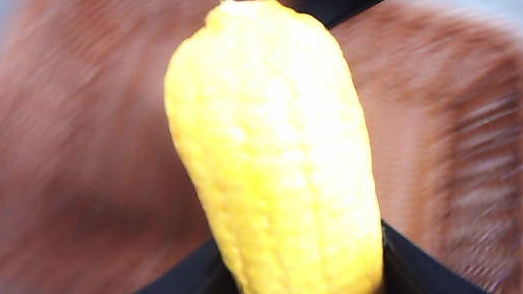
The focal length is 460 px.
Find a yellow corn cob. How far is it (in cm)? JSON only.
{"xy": [282, 192], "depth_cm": 8.5}
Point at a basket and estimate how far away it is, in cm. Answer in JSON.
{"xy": [91, 153], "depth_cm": 26.5}
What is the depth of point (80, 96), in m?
0.273
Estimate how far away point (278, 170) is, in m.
0.084
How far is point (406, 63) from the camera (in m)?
0.303
